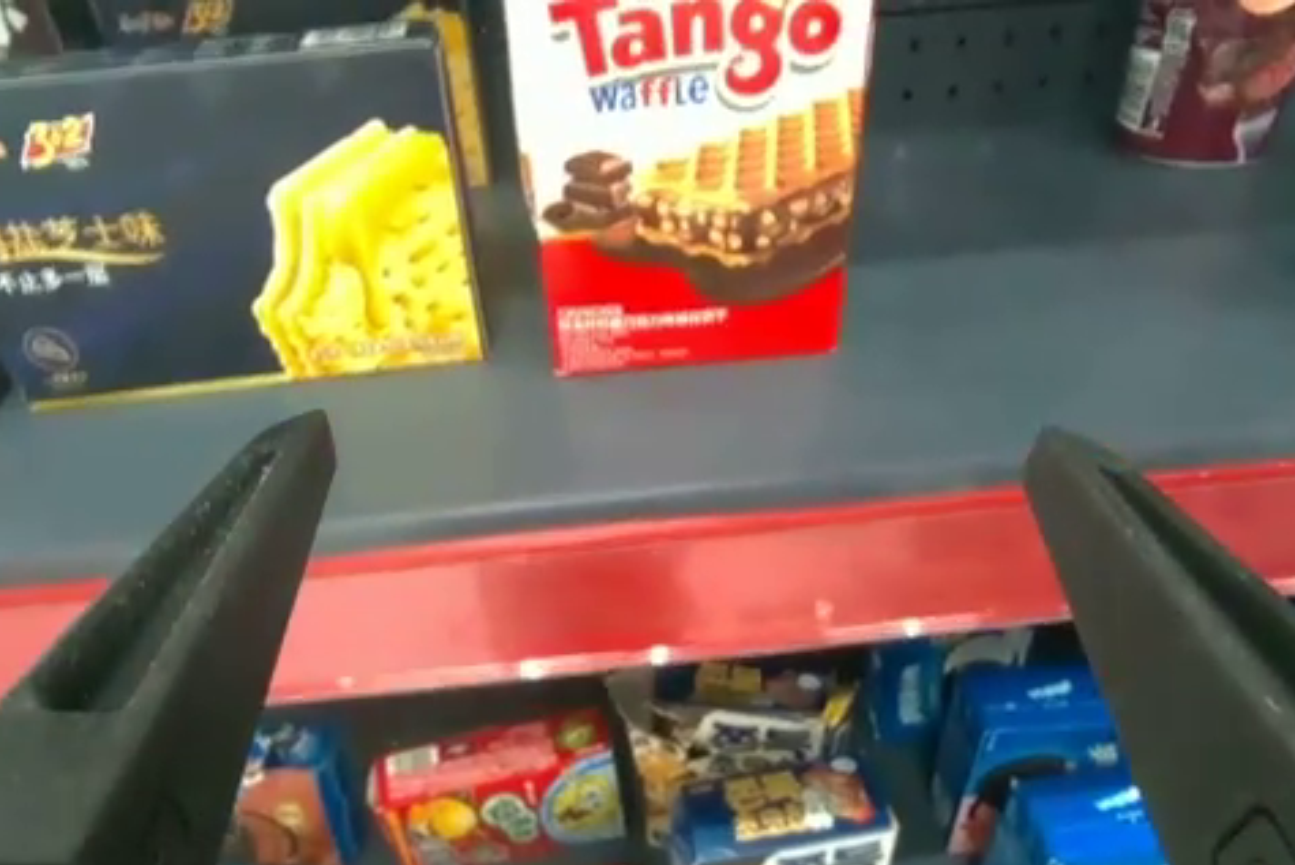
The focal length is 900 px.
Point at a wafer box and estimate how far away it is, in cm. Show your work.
Position in the image: (688, 167)
Edges: (527, 188), (854, 188)
Apparent size = 854 - 527 = 327 px
True size: about 9.5 cm
Depth = focal length * true size / apparent size = 900 * 9.5 / 327 = 26.1 cm
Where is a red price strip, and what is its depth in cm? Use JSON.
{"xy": [636, 590], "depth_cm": 25.0}
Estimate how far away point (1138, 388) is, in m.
0.274
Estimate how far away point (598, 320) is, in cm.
28.4
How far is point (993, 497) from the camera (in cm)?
24.8
